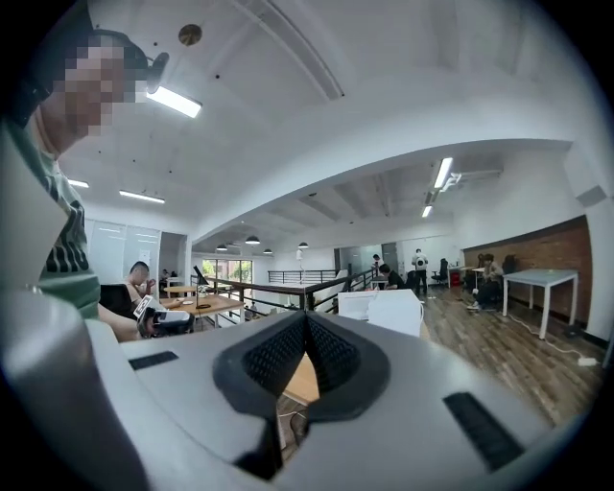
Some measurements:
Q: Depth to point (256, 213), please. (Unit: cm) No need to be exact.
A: approx. 235 cm
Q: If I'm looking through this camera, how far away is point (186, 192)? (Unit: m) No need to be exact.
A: approx. 3.88 m
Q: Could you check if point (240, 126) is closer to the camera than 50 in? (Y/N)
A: N
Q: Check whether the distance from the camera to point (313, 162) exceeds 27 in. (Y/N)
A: Y
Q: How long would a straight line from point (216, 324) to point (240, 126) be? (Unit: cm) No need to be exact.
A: approx. 370 cm
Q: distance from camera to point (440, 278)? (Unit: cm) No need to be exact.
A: approx. 444 cm
